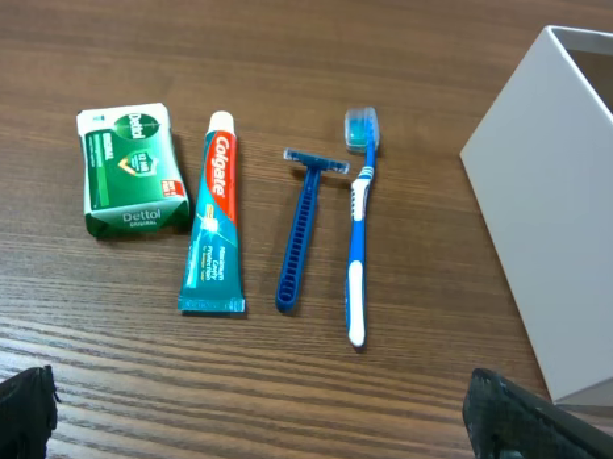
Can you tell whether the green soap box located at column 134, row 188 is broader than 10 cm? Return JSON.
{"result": false}
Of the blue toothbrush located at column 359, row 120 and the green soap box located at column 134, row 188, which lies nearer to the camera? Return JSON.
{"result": "green soap box"}
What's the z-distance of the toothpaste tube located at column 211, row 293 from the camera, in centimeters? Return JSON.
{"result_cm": 22}
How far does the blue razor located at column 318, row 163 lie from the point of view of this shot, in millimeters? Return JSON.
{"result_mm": 284}
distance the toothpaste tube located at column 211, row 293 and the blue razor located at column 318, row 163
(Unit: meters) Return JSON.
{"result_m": 0.12}
